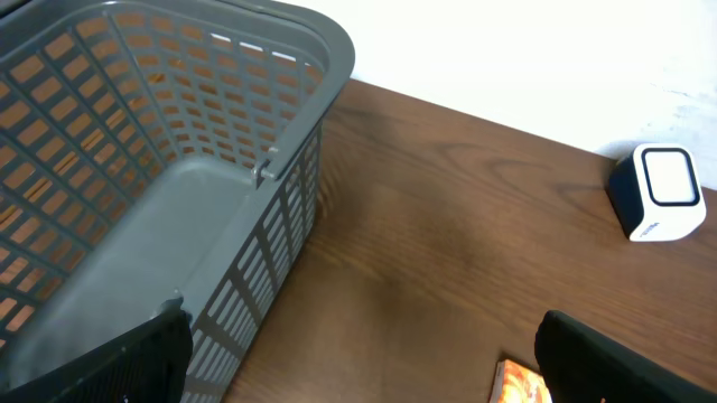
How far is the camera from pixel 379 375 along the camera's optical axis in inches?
16.54

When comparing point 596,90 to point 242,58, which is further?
point 596,90

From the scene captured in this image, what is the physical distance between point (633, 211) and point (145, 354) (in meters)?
0.607

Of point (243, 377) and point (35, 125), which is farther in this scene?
point (243, 377)

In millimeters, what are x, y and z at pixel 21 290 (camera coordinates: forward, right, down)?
(377, -356, 92)

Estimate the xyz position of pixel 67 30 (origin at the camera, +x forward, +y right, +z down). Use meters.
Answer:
(0.337, -0.275, -0.161)

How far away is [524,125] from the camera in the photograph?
24.85 inches

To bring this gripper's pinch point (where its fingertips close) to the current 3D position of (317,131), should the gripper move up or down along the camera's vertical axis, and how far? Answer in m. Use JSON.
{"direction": "up", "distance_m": 0.097}

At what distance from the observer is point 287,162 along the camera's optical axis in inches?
8.99

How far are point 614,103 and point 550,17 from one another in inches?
6.70

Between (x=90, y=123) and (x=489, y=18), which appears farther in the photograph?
(x=489, y=18)

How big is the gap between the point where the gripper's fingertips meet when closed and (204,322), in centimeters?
17.2

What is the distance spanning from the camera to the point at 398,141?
0.611 meters

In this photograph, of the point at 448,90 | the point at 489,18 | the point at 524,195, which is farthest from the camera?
the point at 448,90

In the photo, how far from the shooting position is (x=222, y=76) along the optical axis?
0.393 metres

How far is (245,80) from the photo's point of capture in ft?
1.239

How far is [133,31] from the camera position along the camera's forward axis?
369 millimetres

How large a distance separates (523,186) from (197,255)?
0.487 meters

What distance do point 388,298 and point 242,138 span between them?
27.9 cm

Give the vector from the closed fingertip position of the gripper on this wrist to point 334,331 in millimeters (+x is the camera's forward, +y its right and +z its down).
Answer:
(349, -32, 124)

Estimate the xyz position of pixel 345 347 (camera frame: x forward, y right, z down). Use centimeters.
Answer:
(43.5, -1.9, 17.4)

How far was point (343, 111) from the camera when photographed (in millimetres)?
645

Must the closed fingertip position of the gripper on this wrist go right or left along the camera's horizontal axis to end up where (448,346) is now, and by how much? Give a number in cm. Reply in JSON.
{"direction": "right", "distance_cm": 10.6}

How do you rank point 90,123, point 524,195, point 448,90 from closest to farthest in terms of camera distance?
point 90,123, point 524,195, point 448,90

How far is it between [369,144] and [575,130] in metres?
0.343

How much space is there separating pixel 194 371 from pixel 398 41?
548mm

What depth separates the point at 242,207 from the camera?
0.220 m
